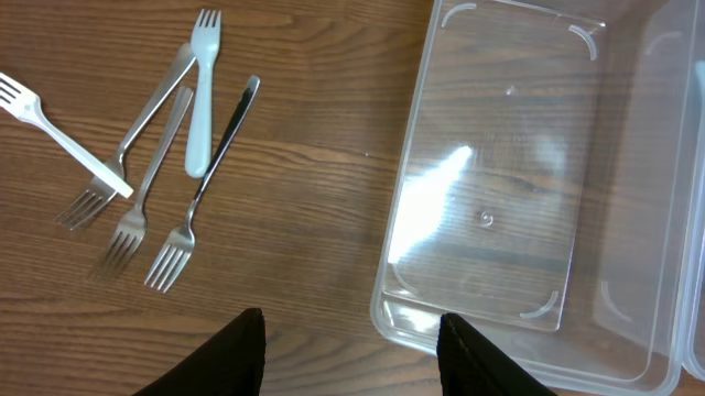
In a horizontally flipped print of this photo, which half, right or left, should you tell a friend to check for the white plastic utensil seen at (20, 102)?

right

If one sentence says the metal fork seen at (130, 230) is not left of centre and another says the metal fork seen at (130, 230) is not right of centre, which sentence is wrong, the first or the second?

the first

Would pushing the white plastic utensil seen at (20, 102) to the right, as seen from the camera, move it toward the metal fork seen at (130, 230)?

yes

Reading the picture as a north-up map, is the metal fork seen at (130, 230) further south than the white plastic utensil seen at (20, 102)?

yes

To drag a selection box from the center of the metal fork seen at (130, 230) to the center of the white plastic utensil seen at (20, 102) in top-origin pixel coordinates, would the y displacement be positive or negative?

negative

